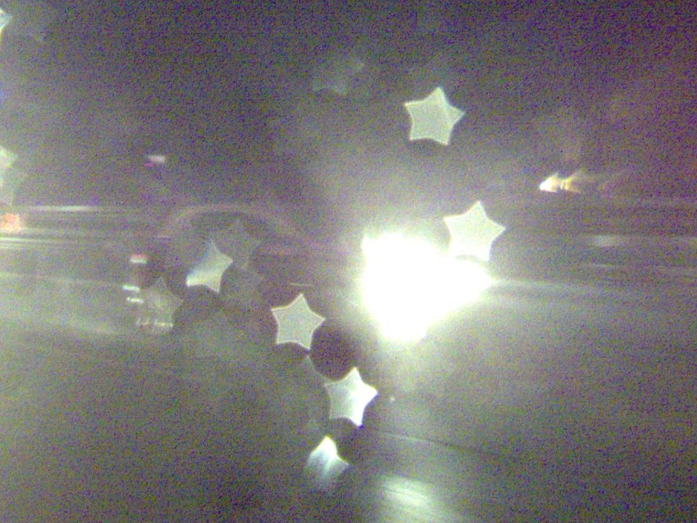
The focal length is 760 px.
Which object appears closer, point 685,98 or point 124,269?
point 124,269

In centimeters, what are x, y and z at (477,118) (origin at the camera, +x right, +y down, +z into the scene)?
(633, -712, 4027)

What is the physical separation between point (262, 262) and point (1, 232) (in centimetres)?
1087

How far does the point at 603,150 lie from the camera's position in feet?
112

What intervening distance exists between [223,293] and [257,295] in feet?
1.13

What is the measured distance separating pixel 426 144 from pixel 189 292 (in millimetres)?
61178

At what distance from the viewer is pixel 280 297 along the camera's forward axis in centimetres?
757

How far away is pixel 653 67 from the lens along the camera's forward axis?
42.4 metres

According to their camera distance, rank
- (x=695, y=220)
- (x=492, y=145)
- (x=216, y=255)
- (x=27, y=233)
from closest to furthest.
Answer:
(x=216, y=255) → (x=695, y=220) → (x=27, y=233) → (x=492, y=145)

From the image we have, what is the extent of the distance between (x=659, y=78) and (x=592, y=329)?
37.6 m

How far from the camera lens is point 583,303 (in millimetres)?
10058

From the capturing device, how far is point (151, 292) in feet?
25.5

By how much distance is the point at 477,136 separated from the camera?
40.6m

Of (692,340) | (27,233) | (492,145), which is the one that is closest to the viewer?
(692,340)

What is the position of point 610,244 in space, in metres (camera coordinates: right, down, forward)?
(2.98, -0.23, 9.71)

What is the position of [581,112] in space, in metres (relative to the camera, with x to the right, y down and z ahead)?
(11.03, -7.16, 39.33)

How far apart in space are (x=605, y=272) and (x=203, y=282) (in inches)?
189

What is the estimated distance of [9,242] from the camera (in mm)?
15606

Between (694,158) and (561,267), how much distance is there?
2391cm

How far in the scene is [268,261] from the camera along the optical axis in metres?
7.62

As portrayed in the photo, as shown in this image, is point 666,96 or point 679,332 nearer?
point 679,332

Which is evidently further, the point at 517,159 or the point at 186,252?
the point at 517,159

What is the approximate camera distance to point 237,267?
7569mm
